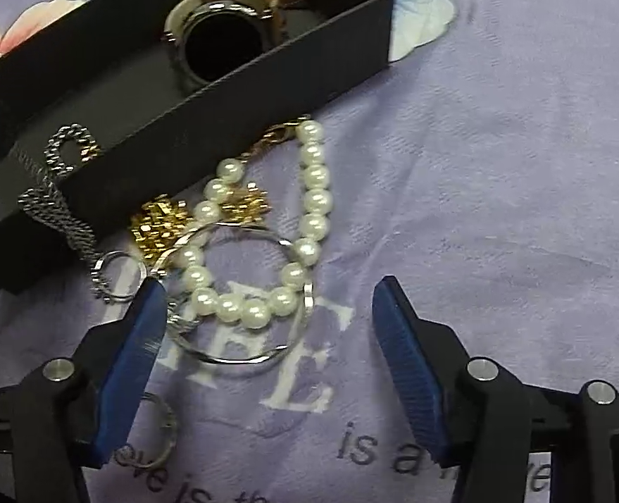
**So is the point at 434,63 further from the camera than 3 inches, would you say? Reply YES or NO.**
YES

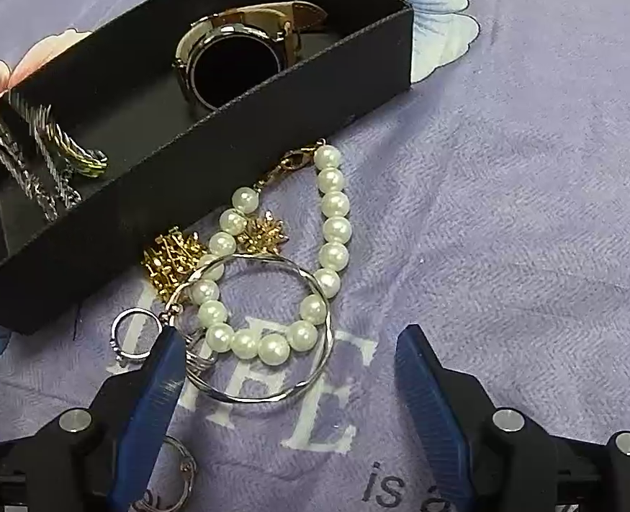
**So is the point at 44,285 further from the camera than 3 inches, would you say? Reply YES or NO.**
YES

